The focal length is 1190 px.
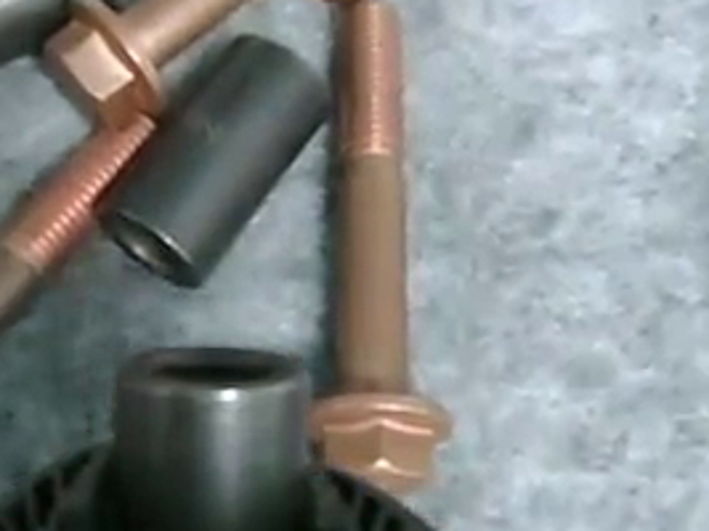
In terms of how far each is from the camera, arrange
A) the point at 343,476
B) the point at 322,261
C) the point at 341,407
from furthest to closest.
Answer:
the point at 322,261 > the point at 341,407 > the point at 343,476

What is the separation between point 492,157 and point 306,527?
81 mm

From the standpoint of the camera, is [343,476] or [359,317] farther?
[359,317]

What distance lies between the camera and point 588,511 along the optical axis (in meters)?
0.165

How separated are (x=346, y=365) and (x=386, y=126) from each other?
36 millimetres

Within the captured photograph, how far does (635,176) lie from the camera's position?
18.6 centimetres

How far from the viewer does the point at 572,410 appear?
0.557 feet

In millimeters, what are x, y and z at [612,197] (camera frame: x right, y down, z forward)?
(39, -10, 184)

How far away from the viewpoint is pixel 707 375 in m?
0.175

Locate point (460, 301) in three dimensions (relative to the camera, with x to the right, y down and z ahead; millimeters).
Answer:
(15, 5, 174)

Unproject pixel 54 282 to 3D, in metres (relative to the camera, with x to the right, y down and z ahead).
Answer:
(-0.042, 0.002, 0.164)

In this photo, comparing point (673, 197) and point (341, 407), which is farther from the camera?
point (673, 197)

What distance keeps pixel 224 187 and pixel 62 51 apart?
1.14 inches

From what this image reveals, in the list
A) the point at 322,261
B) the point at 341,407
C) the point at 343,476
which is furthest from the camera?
the point at 322,261

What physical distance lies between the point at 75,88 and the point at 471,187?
0.060 m

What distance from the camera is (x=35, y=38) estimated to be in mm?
170

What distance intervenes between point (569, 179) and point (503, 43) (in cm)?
2.5

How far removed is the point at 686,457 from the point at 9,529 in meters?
0.098

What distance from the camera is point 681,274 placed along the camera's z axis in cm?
18.0

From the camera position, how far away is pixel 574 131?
0.614 ft

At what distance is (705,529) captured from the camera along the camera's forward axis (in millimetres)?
166

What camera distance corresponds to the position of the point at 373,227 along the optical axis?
166mm

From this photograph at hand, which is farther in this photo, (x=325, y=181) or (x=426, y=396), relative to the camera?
(x=325, y=181)
